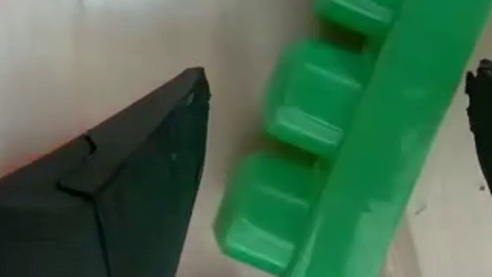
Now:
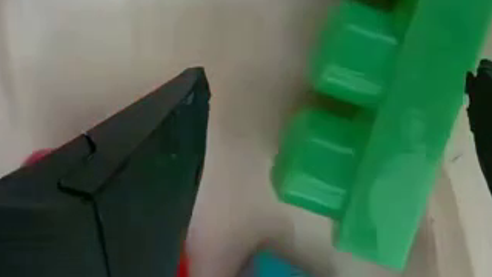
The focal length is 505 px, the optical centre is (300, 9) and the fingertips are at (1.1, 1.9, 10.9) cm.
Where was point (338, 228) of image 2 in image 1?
out of view
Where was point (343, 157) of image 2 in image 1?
[295, 209]
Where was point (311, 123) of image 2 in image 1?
[260, 170]
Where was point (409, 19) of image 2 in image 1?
[375, 60]
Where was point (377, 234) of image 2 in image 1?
out of view
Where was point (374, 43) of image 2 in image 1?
[335, 86]
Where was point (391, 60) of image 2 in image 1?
[353, 104]
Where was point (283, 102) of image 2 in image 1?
[230, 145]
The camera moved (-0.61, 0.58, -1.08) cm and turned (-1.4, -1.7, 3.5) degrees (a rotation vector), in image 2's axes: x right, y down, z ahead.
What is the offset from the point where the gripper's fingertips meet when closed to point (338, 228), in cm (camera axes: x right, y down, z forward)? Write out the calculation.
Same point in image 1: out of view, so can't triangulate
Depth by eye ~ 12.8 cm
Right of the camera = (x - centre x) * depth / focal length = (338 - 300) * 12.8 / 505 = 1.0 cm
Down from the camera = (y - centre y) * depth / focal length = (228 - 9) * 12.8 / 505 = 5.6 cm
From the fingertips = (right, down, depth) - fingertips = (1.0, 5.6, 12.8) - (1.1, 1.9, 10.9) = (-0.1, 3.7, 1.9) cm
Would closing now pinch that exact spot? no
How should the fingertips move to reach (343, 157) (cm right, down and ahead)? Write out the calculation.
Same point in image 1: (295, 209)
Lens distortion: small
Without the rotation = (295, 209) rotated by (1.4, 1.7, -3.5) degrees = (322, 194)
Shift in y = 194 - 157 = 37 px
Pixels from centre = 194 - 9 = 185 px
Depth = (focal length * move down - pixels from centre * move ahead) / shift = (505 * 0.58 - 185 * (-1.08)) / 37 = (292.9 - (-199.8)) / 37 = 492.7 / 37 = 13.3 cm
Right of the camera = (x - centre x) * depth / focal length = (343 - 300) * 13.3 / 505 = 1.1 cm
Down from the camera = (y - centre y) * depth / focal length = (157 - 9) * 13.3 / 505 = 3.9 cm
From the fingertips = (right, down, depth) - fingertips = (1.1, 3.9, 13.3) - (1.1, 1.9, 10.9) = (0.0, 2.0, 2.4) cm
Would closing now pinch that exact spot? no
